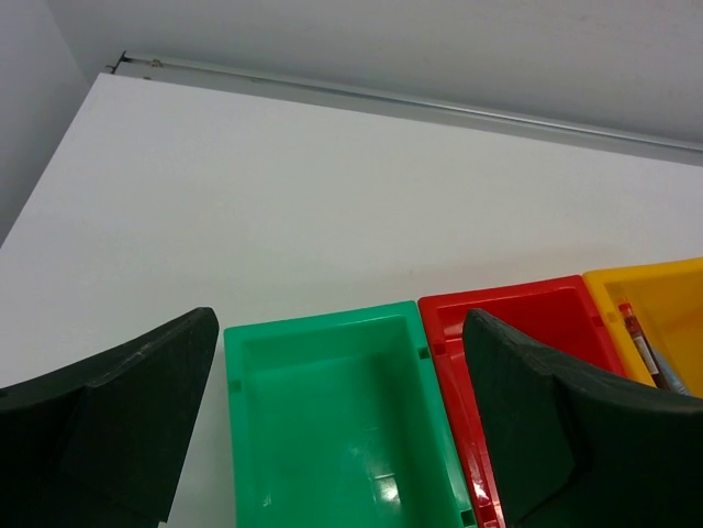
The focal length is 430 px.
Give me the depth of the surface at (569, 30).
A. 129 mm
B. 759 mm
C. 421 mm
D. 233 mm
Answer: C. 421 mm
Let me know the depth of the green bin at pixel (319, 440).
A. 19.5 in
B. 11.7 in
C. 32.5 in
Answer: B. 11.7 in
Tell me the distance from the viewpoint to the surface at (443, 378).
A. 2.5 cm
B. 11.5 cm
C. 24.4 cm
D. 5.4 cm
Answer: C. 24.4 cm
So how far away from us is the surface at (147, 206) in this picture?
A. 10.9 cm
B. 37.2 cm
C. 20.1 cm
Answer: B. 37.2 cm
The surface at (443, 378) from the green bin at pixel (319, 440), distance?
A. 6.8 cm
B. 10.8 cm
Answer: B. 10.8 cm
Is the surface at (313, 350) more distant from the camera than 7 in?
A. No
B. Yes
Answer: B. Yes
